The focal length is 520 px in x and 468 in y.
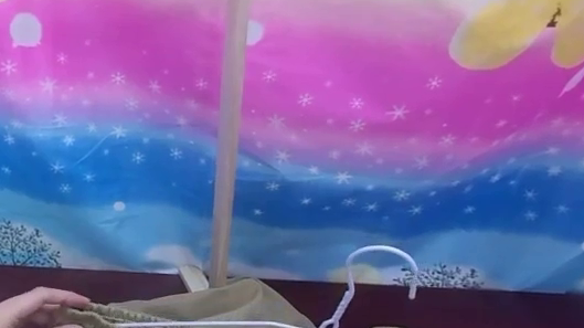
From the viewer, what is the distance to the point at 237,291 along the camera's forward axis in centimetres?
60.6

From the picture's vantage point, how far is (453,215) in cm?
74.5

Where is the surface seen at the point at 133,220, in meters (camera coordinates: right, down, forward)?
(-0.210, 0.084, 0.669)

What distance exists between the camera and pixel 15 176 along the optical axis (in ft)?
1.956

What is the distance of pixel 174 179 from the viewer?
2.172 ft

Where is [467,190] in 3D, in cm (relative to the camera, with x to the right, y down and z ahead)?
(20.5, 3.7, 69.4)

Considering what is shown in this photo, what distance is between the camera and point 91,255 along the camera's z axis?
0.681m

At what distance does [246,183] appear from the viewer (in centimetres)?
63.7

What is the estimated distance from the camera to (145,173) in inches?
25.78

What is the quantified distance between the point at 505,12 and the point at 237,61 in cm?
23.9

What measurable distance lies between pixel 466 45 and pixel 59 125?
430mm

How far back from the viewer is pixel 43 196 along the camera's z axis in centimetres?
61.1

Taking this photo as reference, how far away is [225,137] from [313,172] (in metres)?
0.143

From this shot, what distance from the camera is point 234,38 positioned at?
1.537 ft

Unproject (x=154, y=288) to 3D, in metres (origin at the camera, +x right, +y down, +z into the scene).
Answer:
(-0.203, 0.209, 0.749)
